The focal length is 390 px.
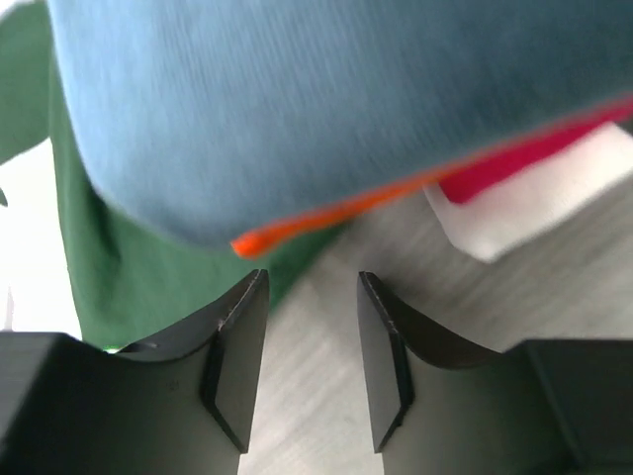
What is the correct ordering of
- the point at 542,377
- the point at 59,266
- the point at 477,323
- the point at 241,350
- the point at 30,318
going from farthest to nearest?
the point at 30,318 > the point at 59,266 > the point at 477,323 > the point at 241,350 > the point at 542,377

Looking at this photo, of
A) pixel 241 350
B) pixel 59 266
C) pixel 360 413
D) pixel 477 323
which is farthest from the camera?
pixel 59 266

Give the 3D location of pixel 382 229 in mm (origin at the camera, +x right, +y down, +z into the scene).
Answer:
(24, -3, 146)

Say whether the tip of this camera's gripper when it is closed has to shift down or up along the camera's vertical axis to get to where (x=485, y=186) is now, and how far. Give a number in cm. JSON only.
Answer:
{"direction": "up", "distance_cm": 2.9}

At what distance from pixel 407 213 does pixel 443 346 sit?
0.068 metres

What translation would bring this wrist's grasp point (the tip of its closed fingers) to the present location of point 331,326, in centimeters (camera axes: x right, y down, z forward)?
(0.9, 2.1, 1.8)

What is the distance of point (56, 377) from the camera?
0.114 feet

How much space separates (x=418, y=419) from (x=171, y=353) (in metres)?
0.043

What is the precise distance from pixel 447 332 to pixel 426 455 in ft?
0.099

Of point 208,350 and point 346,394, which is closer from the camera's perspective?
point 208,350

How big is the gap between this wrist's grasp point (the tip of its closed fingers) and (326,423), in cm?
7.3

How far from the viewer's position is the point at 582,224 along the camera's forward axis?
4.13 inches

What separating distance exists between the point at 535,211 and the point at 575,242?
3.0 cm

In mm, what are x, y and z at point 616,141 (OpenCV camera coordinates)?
(58, -19, 74)

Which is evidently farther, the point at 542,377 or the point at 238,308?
the point at 238,308

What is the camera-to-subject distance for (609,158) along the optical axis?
7.7cm

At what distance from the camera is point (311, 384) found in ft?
0.593

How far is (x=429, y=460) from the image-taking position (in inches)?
2.53

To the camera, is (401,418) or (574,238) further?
(574,238)

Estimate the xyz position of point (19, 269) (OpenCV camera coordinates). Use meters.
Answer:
(-0.359, 0.039, 0.460)

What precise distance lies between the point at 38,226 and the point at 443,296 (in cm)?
41.1

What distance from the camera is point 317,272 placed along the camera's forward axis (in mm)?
170

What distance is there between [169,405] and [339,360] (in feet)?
0.393

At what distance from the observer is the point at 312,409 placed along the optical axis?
182 millimetres

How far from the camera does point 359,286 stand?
0.461 ft

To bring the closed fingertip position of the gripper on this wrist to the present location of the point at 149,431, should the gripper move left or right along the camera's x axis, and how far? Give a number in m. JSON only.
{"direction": "left", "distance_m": 0.021}

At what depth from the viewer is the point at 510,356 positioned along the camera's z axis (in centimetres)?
3.8
